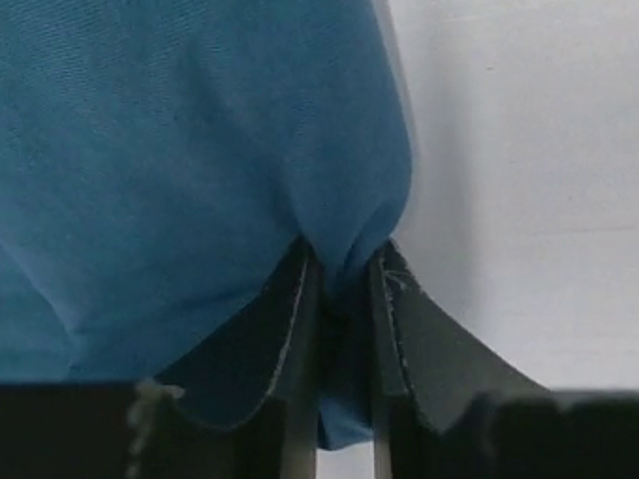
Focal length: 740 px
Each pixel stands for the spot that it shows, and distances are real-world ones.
1. distance the spot at x=446, y=354 and the spot at x=433, y=134
Spell it out.
Two inches
2. I want to know how far the spot at x=482, y=192 is from the spot at x=342, y=474. Spell it out.
Three inches
3. how far away is the spot at x=446, y=354 from the camera in this shot
Spell it out.
Four inches
4. camera to the spot at x=258, y=2 distance pls
Spell it out.
Five inches
5. Which is nearer to the camera, would you say: the spot at x=342, y=474 or the spot at x=482, y=192?
The spot at x=482, y=192
